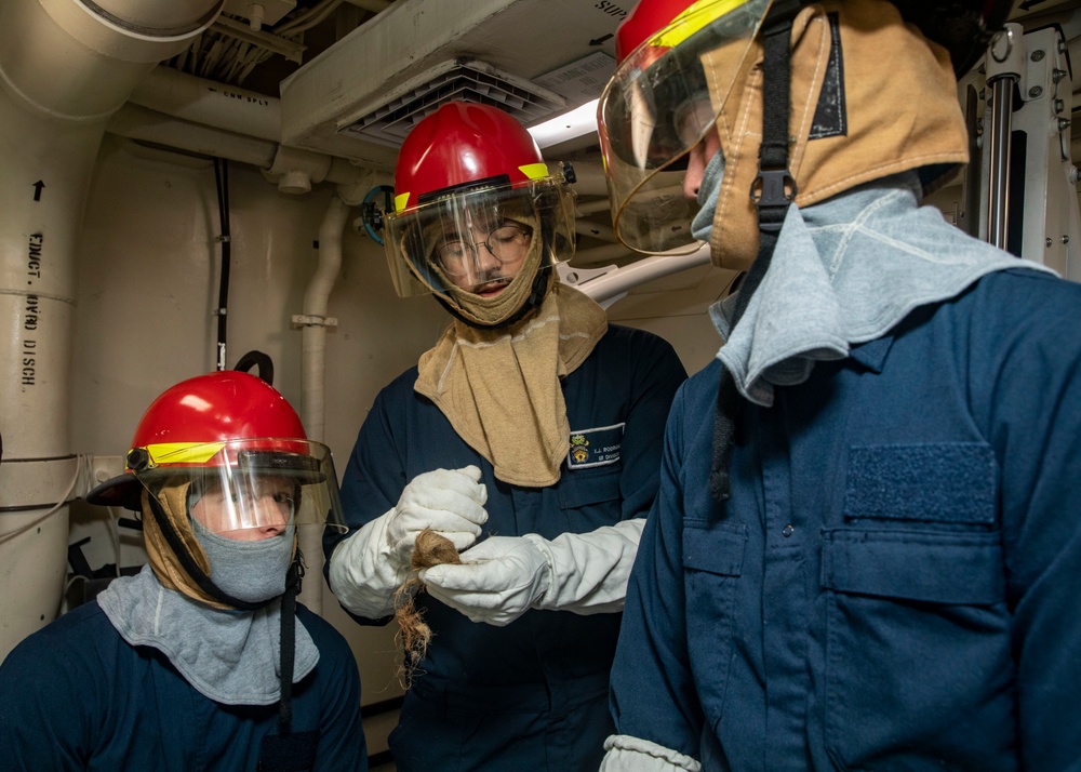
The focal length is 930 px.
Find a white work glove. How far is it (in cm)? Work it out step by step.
Position in the image: (538, 574)
Opposite edges: (428, 591), (634, 559)
Size in the image = √((634 − 428)² + (591 − 559)²) = 208 px
Physical size ≈ 27.6 cm
Distance = focal length × physical size / size in the image = 930 × 27.6 / 208 = 123.4 cm
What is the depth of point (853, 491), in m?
0.844
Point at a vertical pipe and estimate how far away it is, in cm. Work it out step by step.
Position in the image: (317, 367)
Opposite edges: (307, 603), (336, 195)
Size in the image = √((336 − 307)² + (603 − 195)²) = 409 px
Physical size ≈ 94.7 cm
Distance = focal length × physical size / size in the image = 930 × 94.7 / 409 = 215.3 cm
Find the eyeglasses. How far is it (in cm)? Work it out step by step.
Position in the image: (494, 243)
Opposite edges: (439, 261), (532, 237)
Size in the image = √((532 − 439)² + (261 − 237)²) = 96 px
Physical size ≈ 15.0 cm
Distance = focal length × physical size / size in the image = 930 × 15.0 / 96 = 145.3 cm
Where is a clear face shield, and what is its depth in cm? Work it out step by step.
Position in the image: (250, 484)
Opposite edges: (135, 471), (336, 495)
Size in the image = √((336 − 135)² + (495 − 471)²) = 202 px
Physical size ≈ 29.1 cm
Distance = focal length × physical size / size in the image = 930 × 29.1 / 202 = 134.0 cm
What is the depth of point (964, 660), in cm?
79.3
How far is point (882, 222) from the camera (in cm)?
87.9
